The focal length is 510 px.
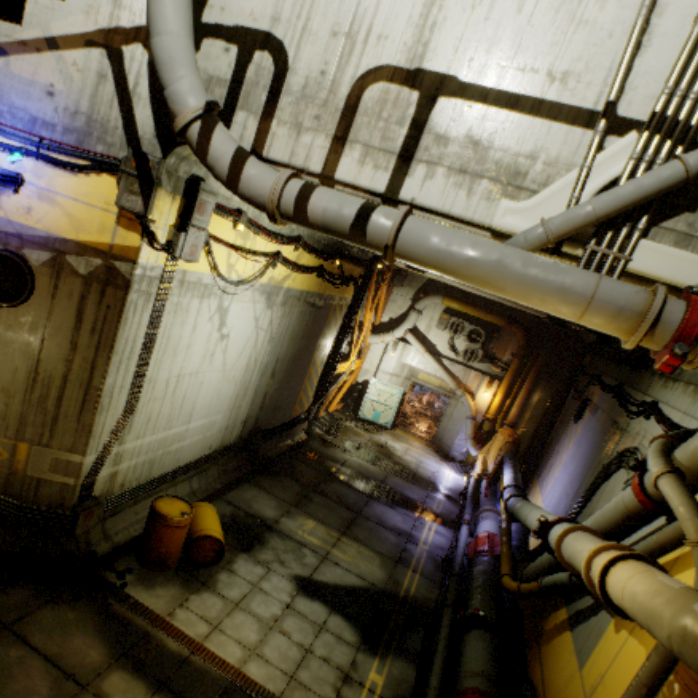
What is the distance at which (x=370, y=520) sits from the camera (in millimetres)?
14365

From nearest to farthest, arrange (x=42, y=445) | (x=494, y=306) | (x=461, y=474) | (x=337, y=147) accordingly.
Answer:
(x=337, y=147) → (x=42, y=445) → (x=461, y=474) → (x=494, y=306)

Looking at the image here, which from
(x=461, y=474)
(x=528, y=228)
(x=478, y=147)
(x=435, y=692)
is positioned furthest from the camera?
(x=461, y=474)

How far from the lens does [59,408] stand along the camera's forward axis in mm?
7552

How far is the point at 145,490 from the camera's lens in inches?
395

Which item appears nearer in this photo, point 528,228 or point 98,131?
point 528,228

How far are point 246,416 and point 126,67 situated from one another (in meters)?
8.86

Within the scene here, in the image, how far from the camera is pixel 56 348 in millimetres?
7337

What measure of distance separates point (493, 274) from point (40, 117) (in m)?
6.14

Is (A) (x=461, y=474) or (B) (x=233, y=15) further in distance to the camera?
(A) (x=461, y=474)

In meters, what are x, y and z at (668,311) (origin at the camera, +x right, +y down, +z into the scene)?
(2.87, -0.31, 5.03)

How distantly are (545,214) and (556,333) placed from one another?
57.1 ft

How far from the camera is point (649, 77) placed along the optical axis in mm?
5537

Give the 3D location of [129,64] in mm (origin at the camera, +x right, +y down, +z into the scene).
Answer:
(-2934, -3765, 6800)

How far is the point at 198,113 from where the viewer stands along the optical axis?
5.97 m

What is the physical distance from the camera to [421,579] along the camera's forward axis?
12359 millimetres

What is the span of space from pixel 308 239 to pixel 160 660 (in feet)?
31.7

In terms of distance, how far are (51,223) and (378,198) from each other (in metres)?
4.57

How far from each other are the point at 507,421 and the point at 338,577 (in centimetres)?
1368

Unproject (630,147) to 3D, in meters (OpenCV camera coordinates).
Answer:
(2.71, -1.94, 5.51)

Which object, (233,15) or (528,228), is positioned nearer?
(528,228)

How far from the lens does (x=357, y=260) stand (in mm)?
17207

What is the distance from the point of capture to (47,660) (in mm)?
6310
